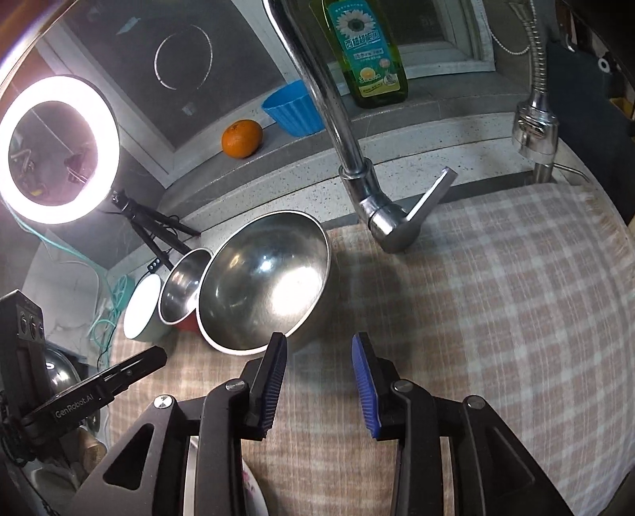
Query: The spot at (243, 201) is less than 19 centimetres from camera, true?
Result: No
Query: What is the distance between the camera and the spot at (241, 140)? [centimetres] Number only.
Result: 33.0
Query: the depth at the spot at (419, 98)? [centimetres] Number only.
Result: 28.0
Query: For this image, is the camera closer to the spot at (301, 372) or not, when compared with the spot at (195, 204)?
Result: Yes
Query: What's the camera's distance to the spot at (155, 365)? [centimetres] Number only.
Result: 15.6
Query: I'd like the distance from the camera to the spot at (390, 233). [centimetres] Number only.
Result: 21.1
